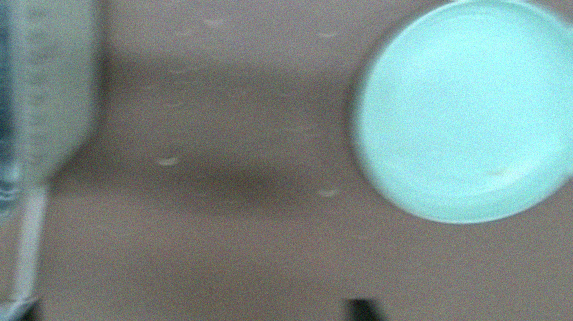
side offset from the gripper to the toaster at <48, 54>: left 10 cm
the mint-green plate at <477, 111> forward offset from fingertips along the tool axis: 30 cm
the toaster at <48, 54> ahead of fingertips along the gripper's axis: 18 cm
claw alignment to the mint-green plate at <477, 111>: right 23 cm, then up 4 cm
